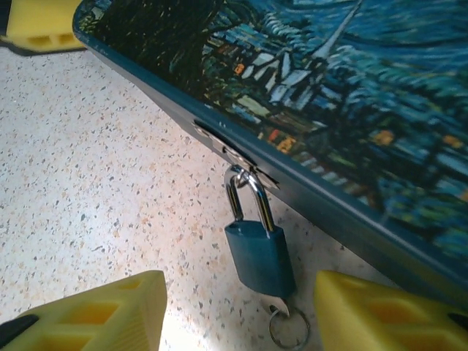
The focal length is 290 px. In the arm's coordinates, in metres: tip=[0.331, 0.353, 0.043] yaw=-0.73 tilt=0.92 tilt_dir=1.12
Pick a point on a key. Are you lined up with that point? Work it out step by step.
Key: at (280, 310)
Going straight down, the gripper lands at: (252, 286)
Gap right in the image ≈ 0.006 m
Gap up in the image ≈ -0.008 m
Image right, in the arm's axes = (cos(yaw), sin(yaw)) = (cos(-0.73), sin(-0.73)) = (0.745, -0.667)
Image up, in the arm's axes = (-sin(yaw), cos(yaw)) = (0.667, 0.745)
Move = gap right × image right + gap up × image up = 0.006 × (0.745, -0.667) + (-0.008) × (0.667, 0.745) = (-0.001, -0.010) m
New position = tip + move = (0.331, 0.353) + (-0.001, -0.010) = (0.330, 0.343) m
Distance to move = √((-0.001)² + (-0.010)²) = 0.010 m
Lined up (within 0.02 m)? 0.010 < 0.02, so yes
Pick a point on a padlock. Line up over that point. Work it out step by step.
Padlock: at (259, 252)
Going straight down, the gripper lands at: (252, 286)
Gap right in the image ≈ 0.006 m
Gap up in the image ≈ 0.012 m
Image right, in the arm's axes = (cos(yaw), sin(yaw)) = (cos(-0.73), sin(-0.73)) = (0.745, -0.667)
Image up, in the arm's axes = (-sin(yaw), cos(yaw)) = (0.667, 0.745)
Move = gap right × image right + gap up × image up = 0.006 × (0.745, -0.667) + 0.012 × (0.667, 0.745) = (0.012, 0.005) m
New position = tip + move = (0.331, 0.353) + (0.012, 0.005) = (0.343, 0.358) m
Distance to move = √(0.012² + 0.005²) = 0.013 m
Already lined up (within 0.02 m)? 0.013 < 0.02, so yes
